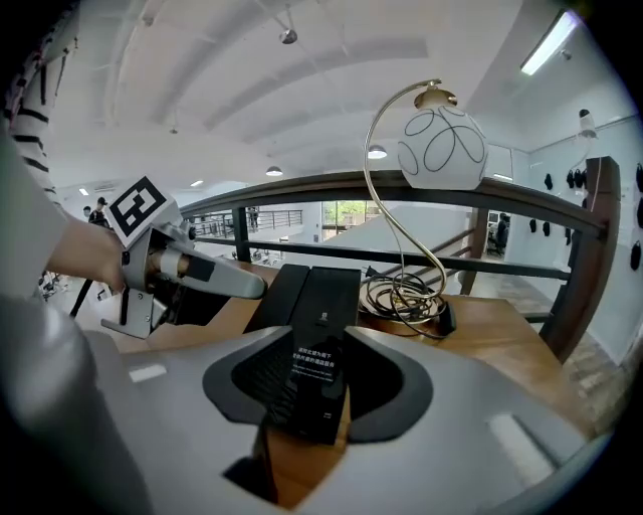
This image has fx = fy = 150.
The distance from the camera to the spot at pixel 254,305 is 32.0 cm.
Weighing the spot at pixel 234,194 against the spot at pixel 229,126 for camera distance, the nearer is the spot at pixel 234,194.
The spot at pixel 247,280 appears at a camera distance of 15.0 cm.
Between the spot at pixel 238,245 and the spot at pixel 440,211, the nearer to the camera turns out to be the spot at pixel 238,245.
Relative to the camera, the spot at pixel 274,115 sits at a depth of 340.8 cm.
